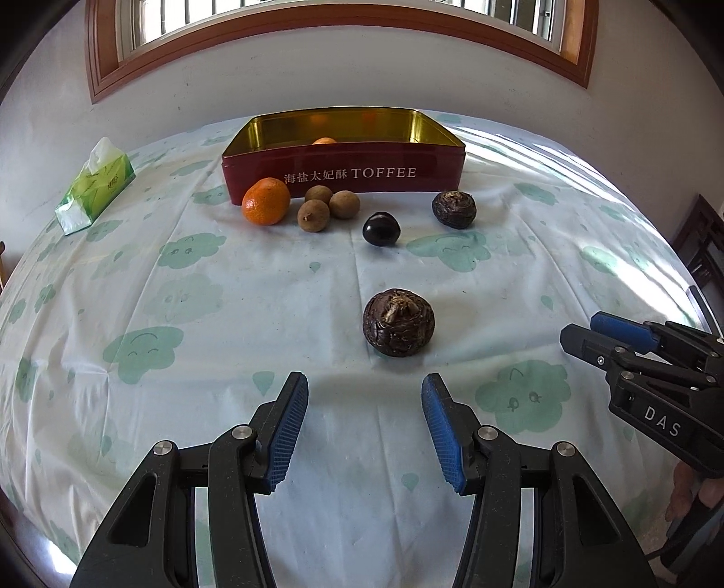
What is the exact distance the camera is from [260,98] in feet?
1.740

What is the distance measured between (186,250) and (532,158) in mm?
538

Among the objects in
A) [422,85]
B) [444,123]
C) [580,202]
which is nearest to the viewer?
[580,202]

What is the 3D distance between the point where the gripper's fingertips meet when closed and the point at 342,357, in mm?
18

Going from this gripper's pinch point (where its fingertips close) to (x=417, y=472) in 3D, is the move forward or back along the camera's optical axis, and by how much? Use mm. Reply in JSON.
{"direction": "back", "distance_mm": 24}

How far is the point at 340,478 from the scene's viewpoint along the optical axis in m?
0.104

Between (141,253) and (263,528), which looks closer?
(263,528)

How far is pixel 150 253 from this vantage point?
0.193m

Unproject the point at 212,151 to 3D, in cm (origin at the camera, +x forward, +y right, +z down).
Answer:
(34.7, -24.3, -24.7)

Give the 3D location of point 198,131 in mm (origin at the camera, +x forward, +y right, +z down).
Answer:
(433, -354, -374)

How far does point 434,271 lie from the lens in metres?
0.185

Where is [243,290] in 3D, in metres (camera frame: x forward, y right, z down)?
(0.169, -0.078, -0.010)

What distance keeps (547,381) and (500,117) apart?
805 millimetres

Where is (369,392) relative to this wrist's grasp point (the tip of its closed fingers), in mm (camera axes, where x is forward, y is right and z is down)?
(0, 3, 7)

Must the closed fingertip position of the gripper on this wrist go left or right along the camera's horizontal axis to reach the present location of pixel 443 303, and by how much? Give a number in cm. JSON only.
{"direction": "right", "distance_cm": 5.0}

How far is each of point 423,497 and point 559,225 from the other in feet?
0.958

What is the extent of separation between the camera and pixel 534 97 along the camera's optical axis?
1.743 feet

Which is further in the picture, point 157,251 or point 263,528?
point 157,251

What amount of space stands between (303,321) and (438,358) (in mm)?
78

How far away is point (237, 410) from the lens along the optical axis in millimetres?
121

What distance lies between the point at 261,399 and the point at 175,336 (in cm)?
7.5

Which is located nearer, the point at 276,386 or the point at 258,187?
the point at 276,386

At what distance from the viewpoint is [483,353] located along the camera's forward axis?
0.480 feet

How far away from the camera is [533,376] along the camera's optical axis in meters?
0.137

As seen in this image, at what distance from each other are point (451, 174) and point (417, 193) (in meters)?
0.040

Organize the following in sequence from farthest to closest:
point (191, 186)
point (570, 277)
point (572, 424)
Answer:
point (191, 186) → point (570, 277) → point (572, 424)

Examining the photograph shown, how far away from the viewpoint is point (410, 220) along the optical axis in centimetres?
22.2
